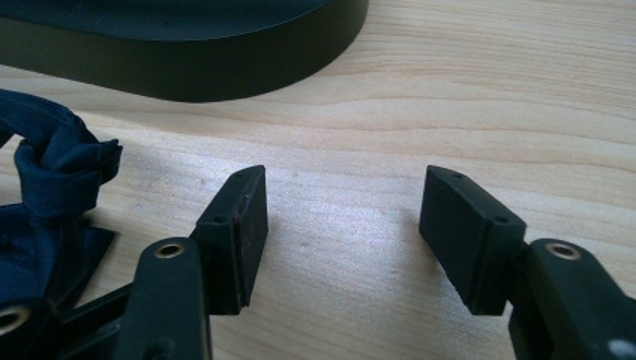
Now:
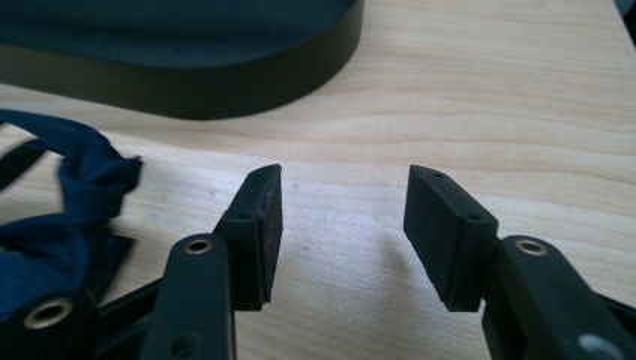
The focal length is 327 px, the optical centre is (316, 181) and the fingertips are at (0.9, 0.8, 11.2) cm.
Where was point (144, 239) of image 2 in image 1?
[127, 232]
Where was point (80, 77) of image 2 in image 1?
[56, 50]
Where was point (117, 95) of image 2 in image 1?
[99, 72]
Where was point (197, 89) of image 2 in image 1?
[186, 66]
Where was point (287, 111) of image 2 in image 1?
[286, 94]
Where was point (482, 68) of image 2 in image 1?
[498, 50]
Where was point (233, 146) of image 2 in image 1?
[226, 130]
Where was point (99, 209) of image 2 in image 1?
[68, 200]
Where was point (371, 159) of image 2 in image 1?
[377, 147]
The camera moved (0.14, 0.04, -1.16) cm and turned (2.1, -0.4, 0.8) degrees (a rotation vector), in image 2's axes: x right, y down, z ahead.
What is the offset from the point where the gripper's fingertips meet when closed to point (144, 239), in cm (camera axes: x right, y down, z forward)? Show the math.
Match in image 1: (127, 232)
Lens distortion: small
Without the rotation = (127, 232) rotated by (-2.1, 0.4, -0.8) degrees = (130, 247)
Shift in x = 130 - 144 = -14 px
Pixels from centre = 130 - 316 = -186 px
Depth = (focal length · move right - pixels from centre · move ahead) / shift = (327 · 0.14 - (-186) · (-1.16)) / (-14) = (45.78 - 215.76) / (-14) = -169.98 / (-14) = 12.1 cm
Right of the camera = (x - centre x) · depth / focal length = (144 - 316) · 12.1 / 327 = -6.4 cm
Down from the camera = (y - centre y) · depth / focal length = (239 - 181) · 12.1 / 327 = 2.1 cm
Offset = (right, down, depth) - fingertips = (-6.4, 2.1, 12.1) - (0.9, 0.8, 11.2) = (-7.3, 1.3, 0.9) cm
Between the fingers? no
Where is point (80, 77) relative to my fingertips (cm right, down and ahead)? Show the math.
Match in image 1: (56, 50)
Lens distortion: small
Without the rotation = (56, 50) rotated by (-2.1, 0.4, -0.8) degrees = (62, 68)
Shift in x = 62 - 80 = -18 px
Pixels from centre = 62 - 316 = -254 px
Depth = (focal length · move right - pixels from centre · move ahead) / shift = (327 · 0.14 - (-254) · (-1.16)) / (-18) = (45.78 - 294.64) / (-18) = -248.86 / (-18) = 13.8 cm
Right of the camera = (x - centre x) · depth / focal length = (80 - 316) · 13.8 / 327 = -10.0 cm
Down from the camera = (y - centre y) · depth / focal length = (77 - 181) · 13.8 / 327 = -4.4 cm
Offset = (right, down, depth) - fingertips = (-10.0, -4.4, 13.8) - (0.9, 0.8, 11.2) = (-10.9, -5.2, 2.6) cm
Between the fingers? no
